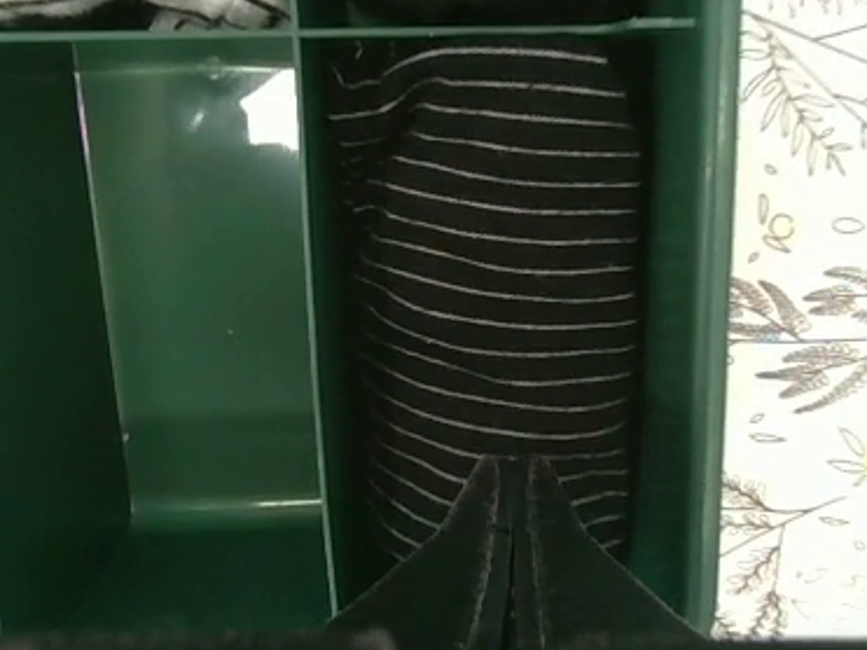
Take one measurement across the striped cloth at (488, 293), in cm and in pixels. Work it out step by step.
Real size ~ 5.1 cm
Endpoints: (357, 298), (640, 289)
Size in pixels = sqrt((640 - 357)**2 + (298 - 289)**2) = 283 px
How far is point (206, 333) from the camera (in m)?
0.217
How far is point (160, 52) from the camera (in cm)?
19.5
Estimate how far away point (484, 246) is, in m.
0.153
